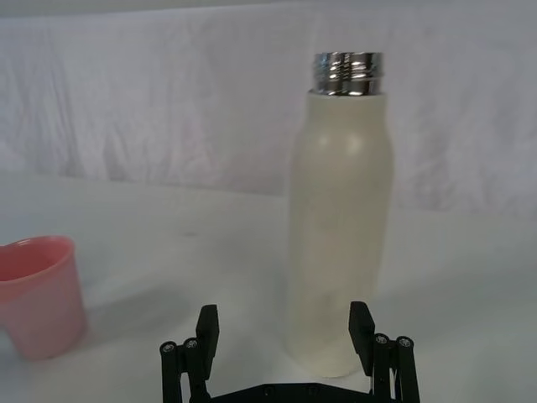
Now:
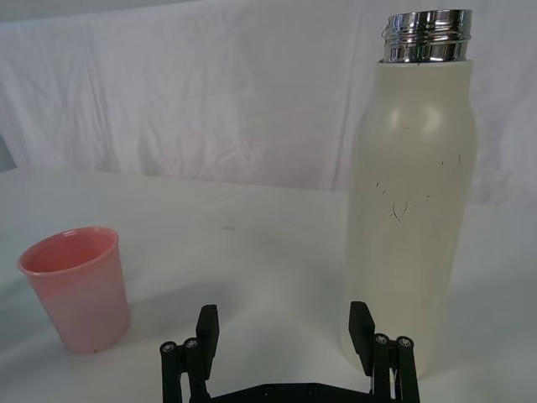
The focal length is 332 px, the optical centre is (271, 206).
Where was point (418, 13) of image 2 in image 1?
[339, 54]
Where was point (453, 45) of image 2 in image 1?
[368, 82]
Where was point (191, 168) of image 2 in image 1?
[157, 173]
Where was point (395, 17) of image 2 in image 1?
[320, 55]
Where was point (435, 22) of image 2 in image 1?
[353, 62]
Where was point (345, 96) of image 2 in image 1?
[305, 107]
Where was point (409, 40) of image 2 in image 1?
[333, 76]
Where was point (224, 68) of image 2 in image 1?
[189, 77]
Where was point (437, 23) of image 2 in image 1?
[354, 63]
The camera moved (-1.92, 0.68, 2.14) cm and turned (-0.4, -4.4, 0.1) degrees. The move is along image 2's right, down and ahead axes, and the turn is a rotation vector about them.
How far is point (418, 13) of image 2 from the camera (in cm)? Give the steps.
Same point in image 1: (339, 54)
Lens distortion: small
With the camera's turn undone = (339, 54) rotated by (0.4, 4.4, -0.1) degrees = (366, 48)
Disparity in x = 366 - 418 = -52 px
Pixels from centre = 366 - 271 = 95 px
Depth = (focal length * move right - pixels from centre * move ahead) / disparity = (332 * (-1.92) - 95 * 2.14) / (-52) = (-637.44 - 203.3) / (-52) = -840.74 / (-52) = 16.2 cm
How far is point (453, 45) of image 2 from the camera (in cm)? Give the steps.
Same point in image 1: (368, 82)
Lens distortion: small
With the camera's turn undone = (368, 82) rotated by (0.4, 4.4, -0.1) degrees = (396, 76)
Disparity in x = 396 - 453 = -57 px
Pixels from centre = 396 - 271 = 125 px
Depth = (focal length * move right - pixels from centre * move ahead) / disparity = (332 * (-1.92) - 125 * 2.14) / (-57) = (-637.44 - 267.5) / (-57) = -904.94 / (-57) = 15.9 cm
